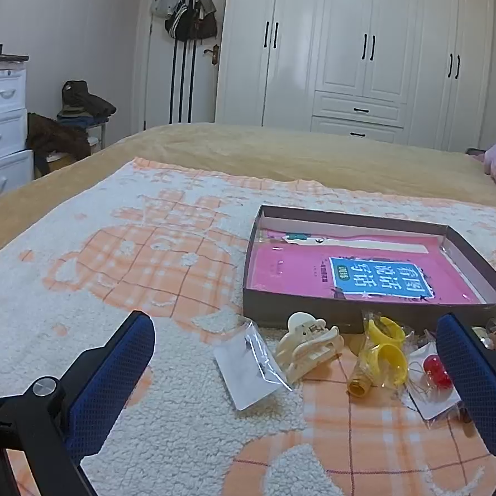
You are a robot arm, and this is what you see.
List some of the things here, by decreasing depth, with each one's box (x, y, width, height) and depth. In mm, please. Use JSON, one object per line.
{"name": "white drawer cabinet", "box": [311, 117, 94, 27], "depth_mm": 2778}
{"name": "pink book", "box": [247, 230, 234, 75], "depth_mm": 435}
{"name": "clear plastic packet", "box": [347, 312, 68, 86], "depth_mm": 240}
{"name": "clear plastic packet", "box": [405, 332, 56, 91], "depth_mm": 229}
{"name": "clear plastic packet", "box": [214, 320, 78, 91], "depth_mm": 225}

